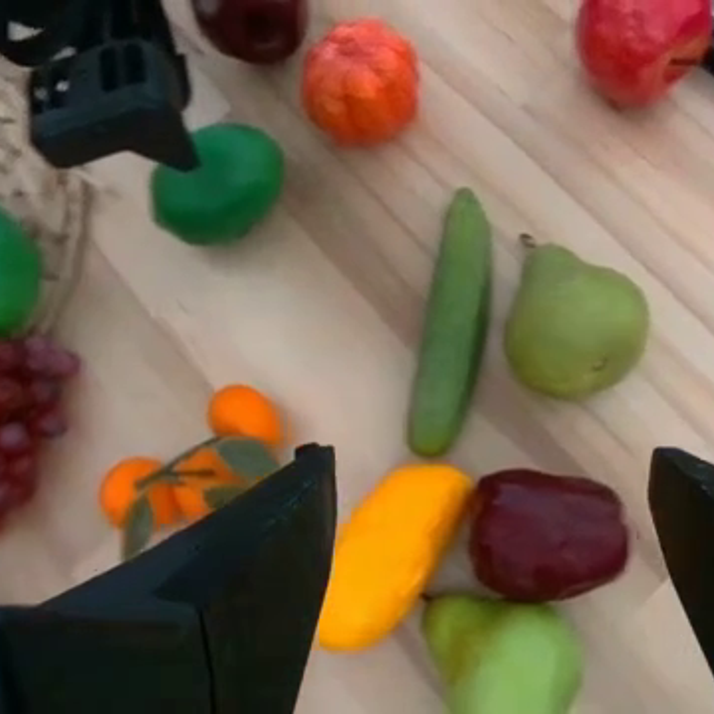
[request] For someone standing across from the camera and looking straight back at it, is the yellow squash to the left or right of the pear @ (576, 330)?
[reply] right
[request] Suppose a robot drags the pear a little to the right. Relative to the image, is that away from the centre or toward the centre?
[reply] away from the centre
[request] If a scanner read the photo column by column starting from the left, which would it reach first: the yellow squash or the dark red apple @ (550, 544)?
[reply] the yellow squash
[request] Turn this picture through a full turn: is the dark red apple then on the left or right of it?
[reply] right
